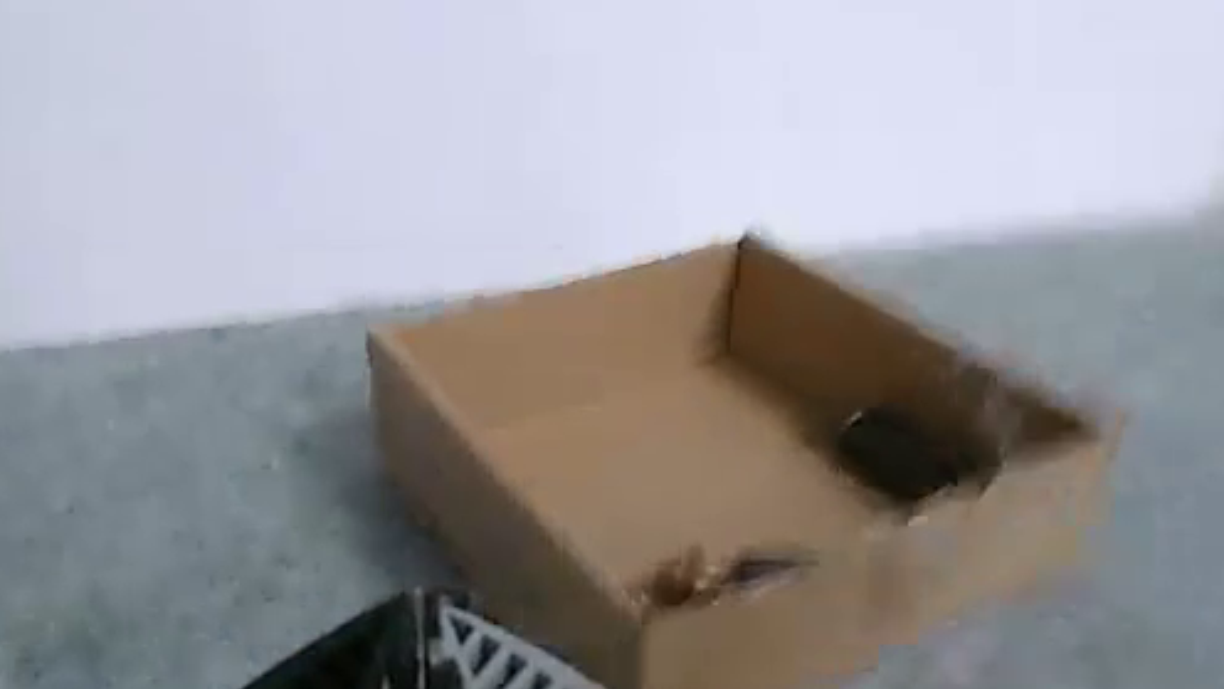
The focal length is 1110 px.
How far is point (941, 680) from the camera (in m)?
0.28
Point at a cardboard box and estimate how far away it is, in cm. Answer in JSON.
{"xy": [600, 428], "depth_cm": 37.9}
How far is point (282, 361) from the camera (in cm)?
43.0
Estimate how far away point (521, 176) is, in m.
0.46
